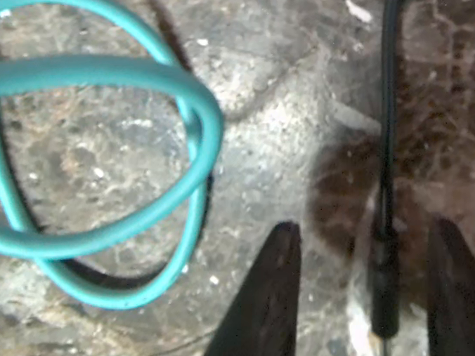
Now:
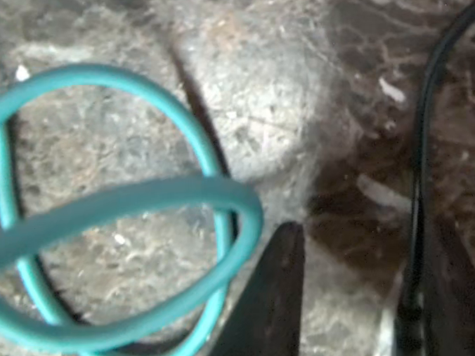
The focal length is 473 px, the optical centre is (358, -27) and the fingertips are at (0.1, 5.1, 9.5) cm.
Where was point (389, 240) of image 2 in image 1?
[360, 164]
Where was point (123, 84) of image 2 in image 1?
[92, 5]
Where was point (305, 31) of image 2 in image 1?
out of view
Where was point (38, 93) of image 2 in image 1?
[7, 8]
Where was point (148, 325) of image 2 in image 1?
[117, 232]
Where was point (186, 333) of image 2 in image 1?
[163, 266]
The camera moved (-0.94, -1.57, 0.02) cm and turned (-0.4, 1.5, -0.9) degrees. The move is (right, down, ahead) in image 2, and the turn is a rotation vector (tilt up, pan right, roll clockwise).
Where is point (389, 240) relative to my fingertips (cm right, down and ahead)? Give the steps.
In image 1: (360, 164)
Lens distortion: small
Without the rotation = (360, 164) rotated by (0.4, -1.5, 0.9) degrees = (345, 160)
Shift in y = 160 - 240 = -80 px
Pixels from centre = 160 - (-27) = 187 px
Depth = (focal length * move down - pixels from centre * move ahead) / shift = (473 * (-1.57) - 187 * 0.02) / (-80) = (-742.61 - 3.74) / (-80) = -746.35 / (-80) = 9.3 cm
Right of the camera ~ 0.6 cm
Down from the camera ~ 4.9 cm
From the fingertips = (right, down, depth) - fingertips = (0.6, 4.9, 9.3) - (0.1, 5.1, 9.5) = (0.5, -0.2, -0.2) cm
Between the fingers? yes
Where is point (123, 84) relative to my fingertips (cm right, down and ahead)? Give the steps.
In image 1: (92, 5)
Lens distortion: small
Without the rotation = (92, 5) rotated by (0.4, -1.5, 0.9) degrees = (75, -2)
Shift in y = -2 - 84 = -86 px
Pixels from centre = -2 - (-27) = 25 px
Depth = (focal length * move down - pixels from centre * move ahead) / shift = (473 * (-1.57) - 25 * 0.02) / (-86) = (-742.61 - 0.5) / (-86) = -743.11 / (-86) = 8.6 cm
Right of the camera = (x - centre x) * depth / focal length = (123 - 358) * 8.6 / 473 = -4.3 cm
Down from the camera = (y - centre y) * depth / focal length = (84 - (-27)) * 8.6 / 473 = 2.0 cm
From the fingertips = (right, down, depth) - fingertips = (-4.3, 2.0, 8.6) - (0.1, 5.1, 9.5) = (-4.4, -3.1, -0.9) cm
Between the fingers? no
